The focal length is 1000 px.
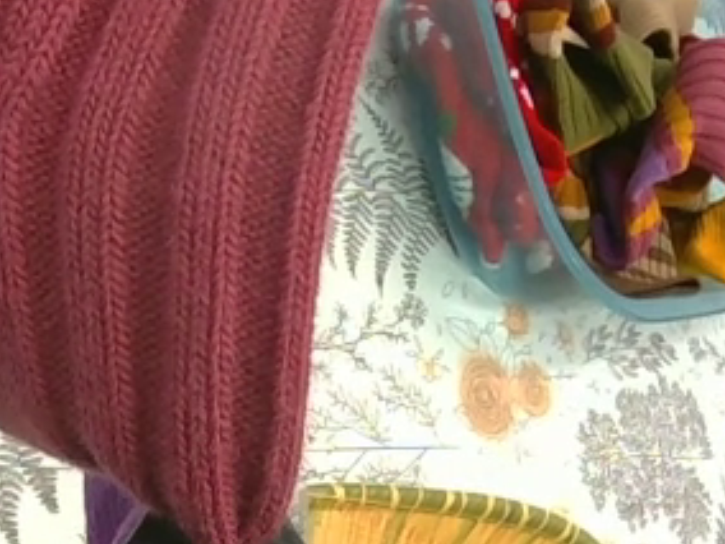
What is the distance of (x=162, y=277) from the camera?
3.95 inches

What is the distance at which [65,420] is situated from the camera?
104mm

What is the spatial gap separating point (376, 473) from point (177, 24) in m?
0.356

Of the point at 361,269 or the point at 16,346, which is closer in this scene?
the point at 16,346

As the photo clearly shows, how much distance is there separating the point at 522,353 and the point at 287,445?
1.471ft

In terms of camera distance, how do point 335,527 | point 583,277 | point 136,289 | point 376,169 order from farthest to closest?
point 376,169, point 583,277, point 335,527, point 136,289

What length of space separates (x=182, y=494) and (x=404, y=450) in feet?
1.180

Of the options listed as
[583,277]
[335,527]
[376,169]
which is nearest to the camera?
[335,527]

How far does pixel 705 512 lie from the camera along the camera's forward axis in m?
0.638

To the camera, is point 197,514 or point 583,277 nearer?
point 197,514

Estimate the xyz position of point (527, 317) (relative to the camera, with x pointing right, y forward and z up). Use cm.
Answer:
(8.7, 55.6, -2.6)

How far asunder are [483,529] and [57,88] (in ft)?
1.216

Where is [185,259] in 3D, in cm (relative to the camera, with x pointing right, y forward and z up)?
(-1.8, 10.0, 0.1)

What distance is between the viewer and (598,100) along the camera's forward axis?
51.9 cm

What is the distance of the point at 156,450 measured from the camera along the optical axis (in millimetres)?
102

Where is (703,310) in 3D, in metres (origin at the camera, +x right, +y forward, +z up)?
(0.169, 0.526, -0.021)

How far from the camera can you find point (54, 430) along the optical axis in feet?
0.347

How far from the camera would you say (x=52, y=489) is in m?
0.325

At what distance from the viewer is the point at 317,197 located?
0.103m

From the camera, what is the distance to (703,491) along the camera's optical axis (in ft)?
2.108

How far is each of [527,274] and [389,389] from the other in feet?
0.400

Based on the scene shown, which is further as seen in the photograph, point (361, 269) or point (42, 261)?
point (361, 269)

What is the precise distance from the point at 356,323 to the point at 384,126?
11.1 cm
